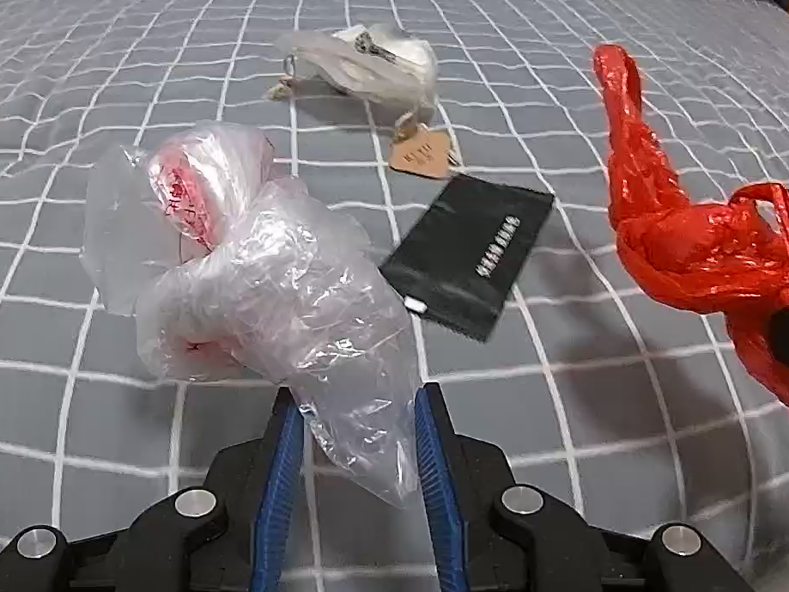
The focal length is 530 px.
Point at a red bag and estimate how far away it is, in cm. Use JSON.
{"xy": [696, 256], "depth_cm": 13.7}
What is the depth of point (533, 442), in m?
0.181
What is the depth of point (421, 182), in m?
0.294
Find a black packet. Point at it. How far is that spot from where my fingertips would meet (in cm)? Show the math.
Where the fingertips would meet: at (354, 418), depth ≈ 13.1 cm
Black packet: at (463, 256), depth ≈ 24.7 cm
Ahead = object depth − fingertip depth = 24.7 − 13.1 = 11.6 cm
Right of the fingertips ≈ 5.1 cm
Down from the fingertips ≈ -4.6 cm
Distance = √(ahead² + right² + down²) = √(11.6² + 5.1² + (-4.6)²) = 13.5 cm
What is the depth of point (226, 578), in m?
0.062
